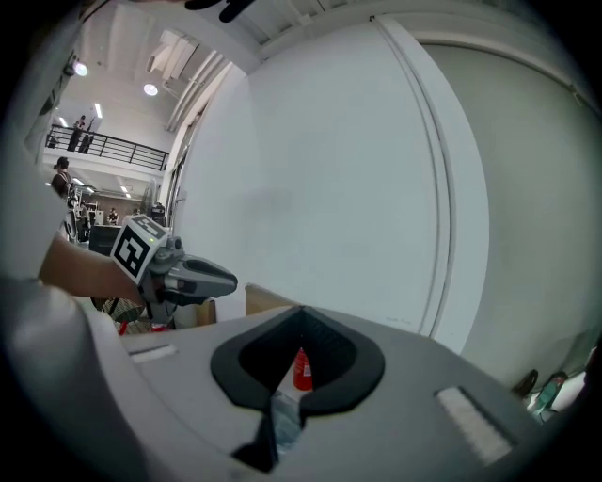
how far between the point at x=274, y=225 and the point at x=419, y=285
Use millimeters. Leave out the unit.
465
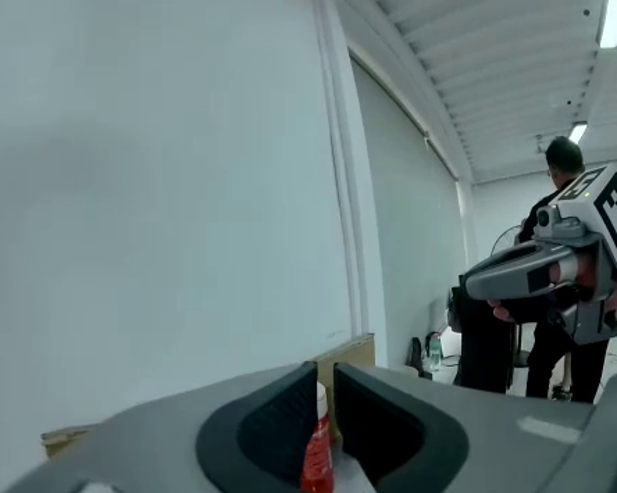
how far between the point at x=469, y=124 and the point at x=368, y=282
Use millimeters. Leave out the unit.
3123
